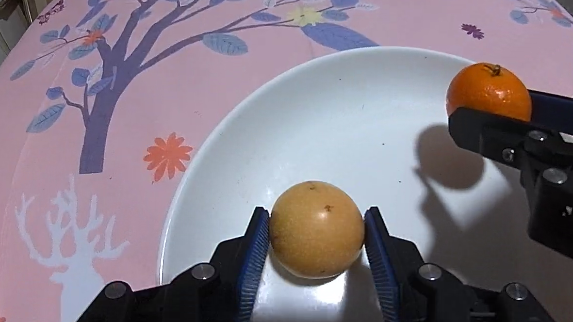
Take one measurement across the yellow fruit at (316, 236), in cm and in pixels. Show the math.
Real size ≈ 3.8 cm
Edges: (316, 279), (317, 181)
Size in pixels = √((317 - 316)² + (279 - 181)²) = 98 px
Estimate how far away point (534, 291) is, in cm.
12.1
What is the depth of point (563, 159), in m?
0.066
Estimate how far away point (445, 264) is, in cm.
13.4
